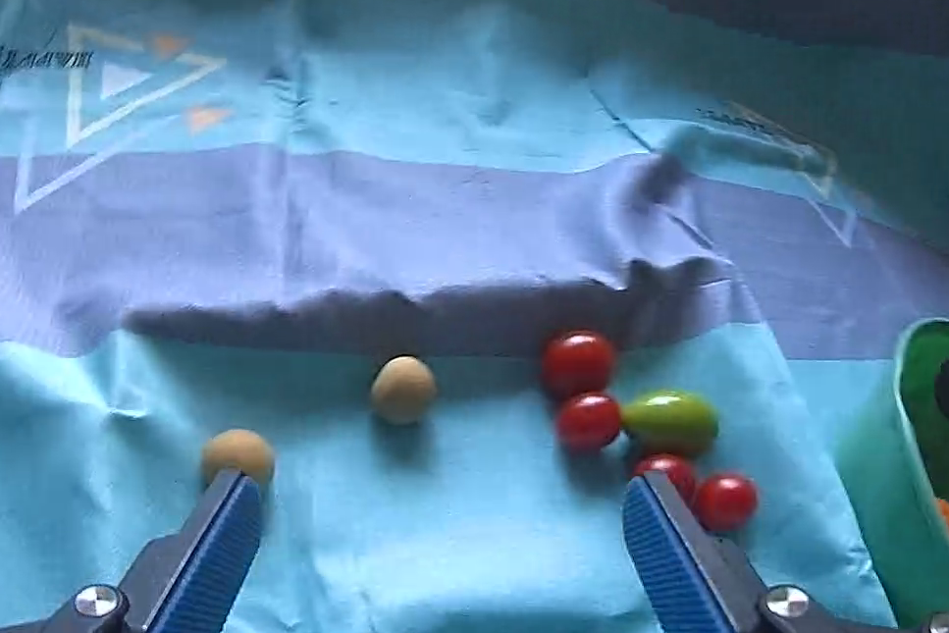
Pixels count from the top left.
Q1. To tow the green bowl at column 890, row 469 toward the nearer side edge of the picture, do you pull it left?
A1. no

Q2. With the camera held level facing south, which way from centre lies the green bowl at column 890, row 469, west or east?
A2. west

